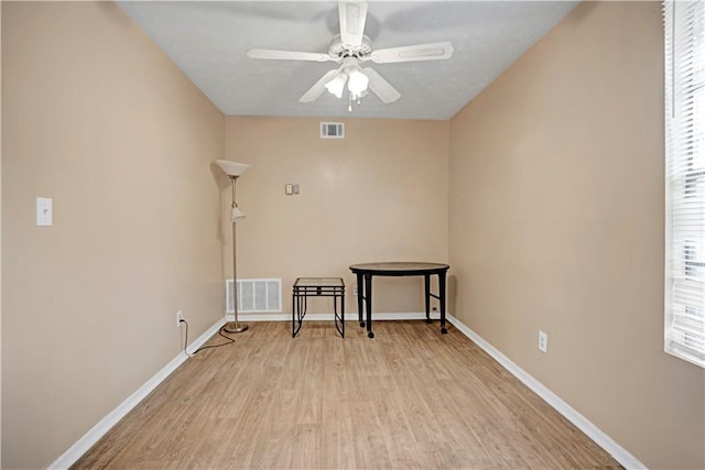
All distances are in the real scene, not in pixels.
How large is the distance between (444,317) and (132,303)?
2626 millimetres

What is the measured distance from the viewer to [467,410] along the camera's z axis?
2023mm

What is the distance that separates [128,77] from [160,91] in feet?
1.25

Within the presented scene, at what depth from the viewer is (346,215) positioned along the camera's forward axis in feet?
12.9

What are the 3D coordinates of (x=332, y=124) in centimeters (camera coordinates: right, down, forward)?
(-23, -124, 389)

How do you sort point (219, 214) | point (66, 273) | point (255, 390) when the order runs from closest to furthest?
point (66, 273) → point (255, 390) → point (219, 214)

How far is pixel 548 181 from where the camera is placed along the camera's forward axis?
7.11 feet

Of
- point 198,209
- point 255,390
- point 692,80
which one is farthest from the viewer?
point 198,209

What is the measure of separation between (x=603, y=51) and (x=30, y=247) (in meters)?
2.73

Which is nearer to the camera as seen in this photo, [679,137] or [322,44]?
[679,137]

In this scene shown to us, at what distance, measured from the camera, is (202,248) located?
3.18 metres

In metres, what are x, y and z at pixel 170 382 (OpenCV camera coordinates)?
(-1.27, 1.02, 2.40)

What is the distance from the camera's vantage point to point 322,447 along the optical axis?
1688mm

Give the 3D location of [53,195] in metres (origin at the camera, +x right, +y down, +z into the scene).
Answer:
(-1.29, -0.17, 1.49)

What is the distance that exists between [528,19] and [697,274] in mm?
1638

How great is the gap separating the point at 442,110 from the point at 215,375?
3232mm

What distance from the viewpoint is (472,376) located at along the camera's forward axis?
246cm

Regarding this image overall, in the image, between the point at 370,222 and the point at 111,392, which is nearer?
the point at 111,392

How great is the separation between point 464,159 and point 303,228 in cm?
187

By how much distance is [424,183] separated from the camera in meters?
3.99

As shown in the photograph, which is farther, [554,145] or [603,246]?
[554,145]

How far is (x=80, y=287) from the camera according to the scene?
1.66 m

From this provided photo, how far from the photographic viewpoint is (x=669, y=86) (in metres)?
1.36
